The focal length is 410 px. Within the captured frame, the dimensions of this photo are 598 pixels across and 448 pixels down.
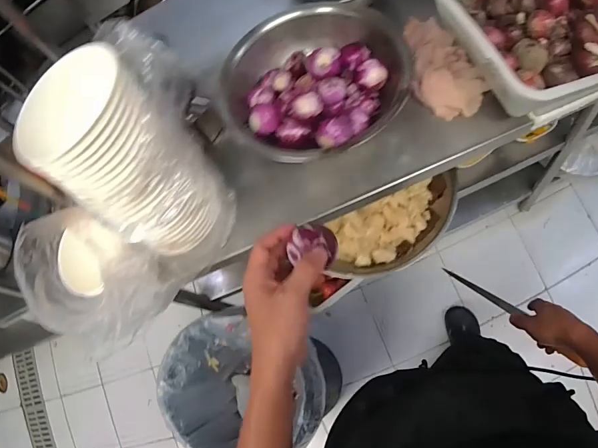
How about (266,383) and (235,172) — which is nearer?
(266,383)

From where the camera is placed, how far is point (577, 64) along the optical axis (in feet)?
1.412

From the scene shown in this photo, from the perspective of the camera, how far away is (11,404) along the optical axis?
1.536 metres

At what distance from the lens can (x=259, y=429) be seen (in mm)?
339

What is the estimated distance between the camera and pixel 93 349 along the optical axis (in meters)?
0.490

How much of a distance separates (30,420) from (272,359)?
75.37 inches

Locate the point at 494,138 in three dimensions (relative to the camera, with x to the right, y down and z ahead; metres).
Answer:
(0.303, -0.131, 0.575)

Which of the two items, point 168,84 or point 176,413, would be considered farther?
point 176,413

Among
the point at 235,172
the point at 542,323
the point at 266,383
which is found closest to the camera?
the point at 266,383

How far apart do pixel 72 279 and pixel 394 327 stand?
105.2 centimetres

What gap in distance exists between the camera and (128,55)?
35.9 centimetres

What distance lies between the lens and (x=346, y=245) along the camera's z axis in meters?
0.839

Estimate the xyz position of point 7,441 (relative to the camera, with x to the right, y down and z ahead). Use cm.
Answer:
(-148.2, 110.4, 145.3)

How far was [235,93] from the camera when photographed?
24.01 inches

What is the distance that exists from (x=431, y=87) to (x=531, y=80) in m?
0.173

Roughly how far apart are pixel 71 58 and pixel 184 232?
0.831 feet

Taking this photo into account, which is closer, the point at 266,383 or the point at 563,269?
the point at 266,383

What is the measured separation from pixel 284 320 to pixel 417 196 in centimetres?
57.4

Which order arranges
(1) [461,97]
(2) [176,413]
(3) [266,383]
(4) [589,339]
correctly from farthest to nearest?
(2) [176,413] > (1) [461,97] > (4) [589,339] > (3) [266,383]

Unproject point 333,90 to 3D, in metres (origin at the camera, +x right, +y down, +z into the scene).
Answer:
(0.050, -0.197, 0.584)

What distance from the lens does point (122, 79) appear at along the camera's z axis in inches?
13.20

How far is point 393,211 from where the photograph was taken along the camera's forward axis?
0.844 m

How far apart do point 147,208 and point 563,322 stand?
54.9 cm
